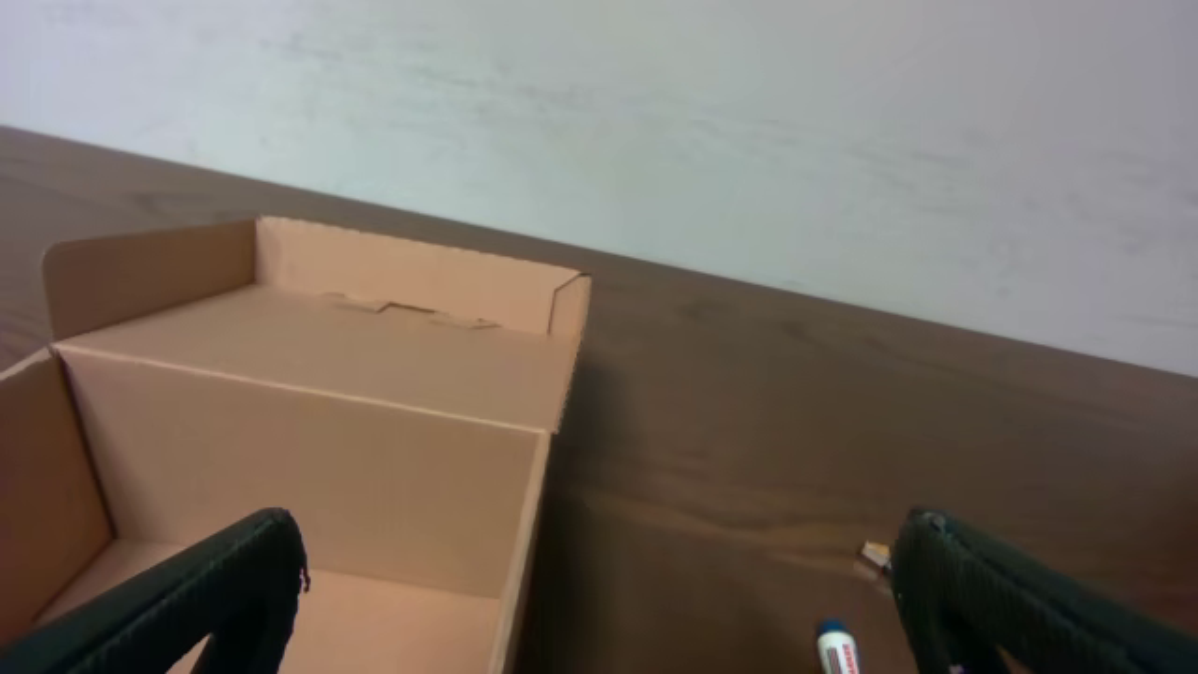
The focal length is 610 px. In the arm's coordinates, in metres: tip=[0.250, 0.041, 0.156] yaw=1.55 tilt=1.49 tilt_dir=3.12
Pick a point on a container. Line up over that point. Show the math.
Container: pixel (321, 431)
Where the gripper would land: below the picture
Offset right in the picture ~ -0.096 m
Offset up in the picture ~ 0.119 m
Picture right, in the arm's axes = (cos(yaw), sin(yaw)) = (cos(1.55), sin(1.55)) = (0.021, 1.000)
Picture up, in the arm's axes = (-sin(yaw), cos(yaw)) = (-1.000, 0.021)
Move = offset right * picture right + offset up * picture up = -0.096 * (0.021, 1.000) + 0.119 * (-1.000, 0.021) = (-0.121, -0.094) m
Goal = tip + move = (0.250, 0.041) + (-0.121, -0.094) = (0.129, -0.053) m
Length of the move = sqrt((-0.121)**2 + (-0.094)**2) = 0.153 m
Already lined up (within 0.02 m)? 0.153 >= 0.02, so no
